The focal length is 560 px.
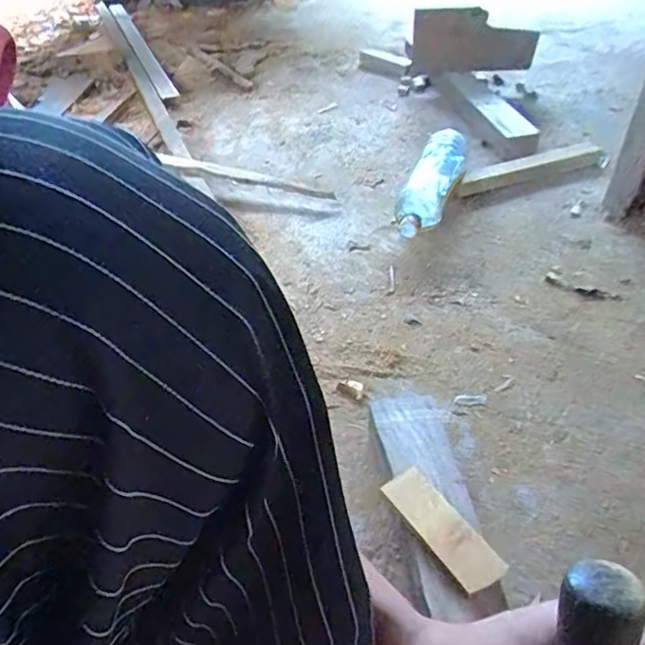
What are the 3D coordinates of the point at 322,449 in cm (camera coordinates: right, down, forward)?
(0.0, 4.0, 17.7)

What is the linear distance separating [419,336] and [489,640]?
20.20 inches

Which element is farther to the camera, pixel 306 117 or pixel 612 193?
pixel 306 117

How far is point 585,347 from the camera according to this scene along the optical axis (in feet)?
2.368

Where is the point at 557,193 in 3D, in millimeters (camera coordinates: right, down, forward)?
(421, -230, 1001)

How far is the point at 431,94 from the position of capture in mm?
1389

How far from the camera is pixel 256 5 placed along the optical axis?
225.0cm

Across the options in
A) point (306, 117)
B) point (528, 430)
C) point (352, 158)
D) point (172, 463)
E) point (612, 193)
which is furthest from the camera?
point (306, 117)

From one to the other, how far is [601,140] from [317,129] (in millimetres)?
591

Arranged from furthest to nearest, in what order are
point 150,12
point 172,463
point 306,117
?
point 150,12 → point 306,117 → point 172,463

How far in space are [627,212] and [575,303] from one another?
23.3cm

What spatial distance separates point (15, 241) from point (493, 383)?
0.613 m

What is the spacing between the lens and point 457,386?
685mm

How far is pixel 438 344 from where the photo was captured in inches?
29.16

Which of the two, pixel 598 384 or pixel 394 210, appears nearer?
pixel 598 384

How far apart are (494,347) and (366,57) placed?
48.42 inches

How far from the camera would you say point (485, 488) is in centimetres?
57.5

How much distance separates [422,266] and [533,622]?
2.136 ft

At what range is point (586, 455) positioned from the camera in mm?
598

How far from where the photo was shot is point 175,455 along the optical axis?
0.197 metres

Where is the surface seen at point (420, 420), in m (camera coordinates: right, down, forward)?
(0.102, 0.102, 0.581)

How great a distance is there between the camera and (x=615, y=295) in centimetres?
80.0

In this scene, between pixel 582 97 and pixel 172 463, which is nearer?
pixel 172 463
